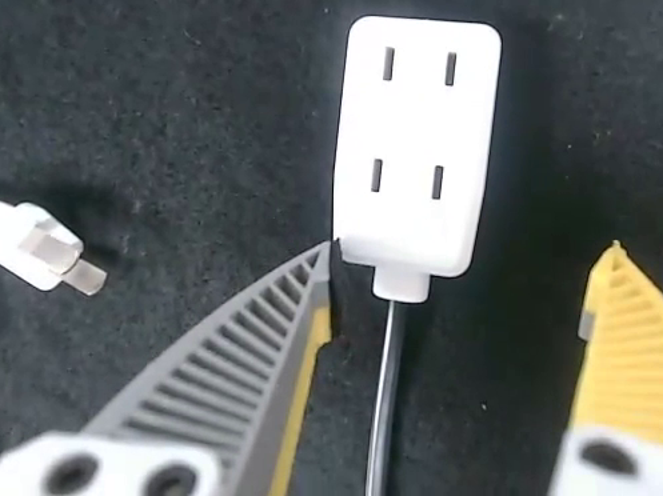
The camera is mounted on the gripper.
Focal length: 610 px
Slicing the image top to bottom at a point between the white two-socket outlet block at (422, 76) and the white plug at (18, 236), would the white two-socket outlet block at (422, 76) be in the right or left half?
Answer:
right
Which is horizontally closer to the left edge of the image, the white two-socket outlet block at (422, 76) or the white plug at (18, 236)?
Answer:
the white plug
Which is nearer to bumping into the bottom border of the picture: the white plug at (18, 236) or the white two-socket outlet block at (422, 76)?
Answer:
the white plug
